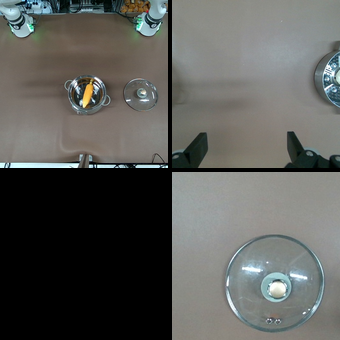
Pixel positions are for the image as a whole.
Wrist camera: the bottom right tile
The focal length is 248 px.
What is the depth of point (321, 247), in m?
0.603
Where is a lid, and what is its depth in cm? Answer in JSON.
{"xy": [274, 311], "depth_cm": 61.5}
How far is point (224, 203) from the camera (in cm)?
58.2
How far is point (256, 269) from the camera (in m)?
0.599
